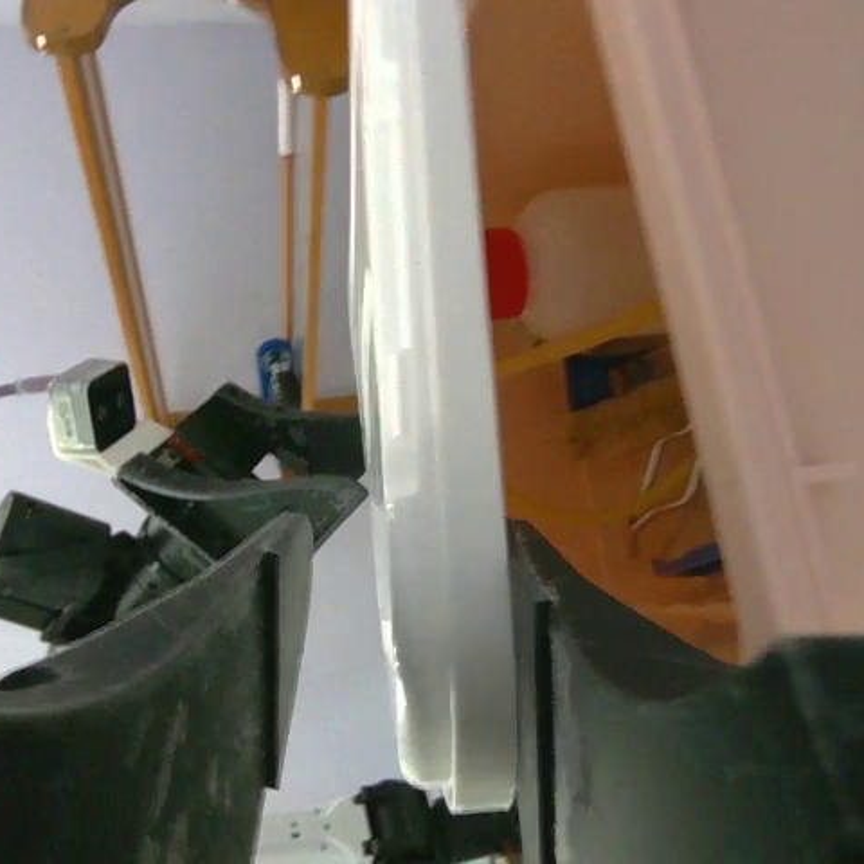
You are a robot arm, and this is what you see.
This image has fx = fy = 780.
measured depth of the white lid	127 millimeters
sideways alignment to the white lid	right 3 millimeters
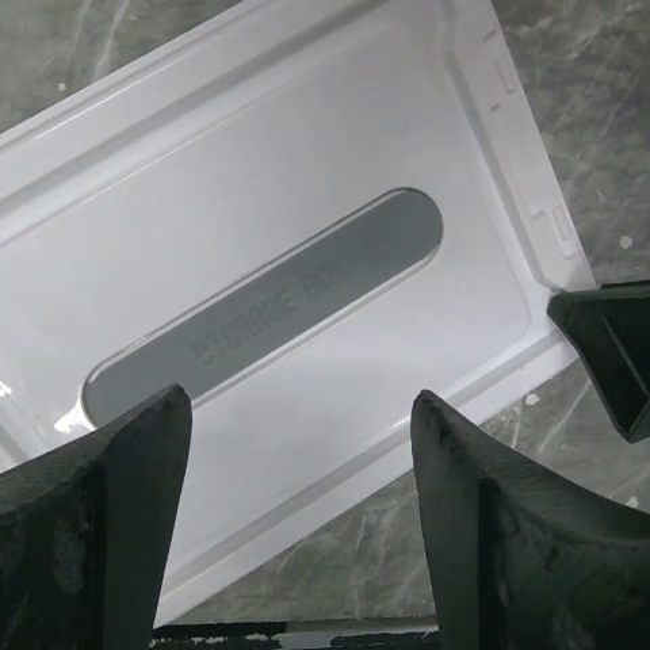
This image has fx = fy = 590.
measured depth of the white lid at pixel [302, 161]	250 millimeters
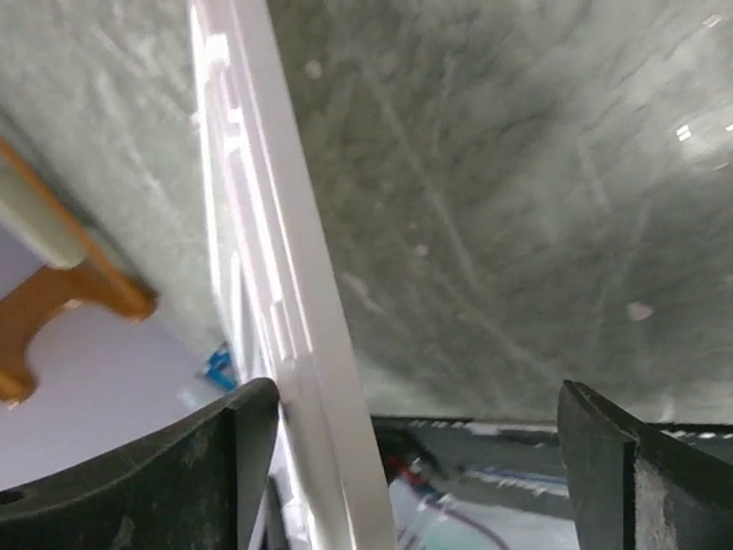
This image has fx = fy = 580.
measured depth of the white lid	138 millimeters
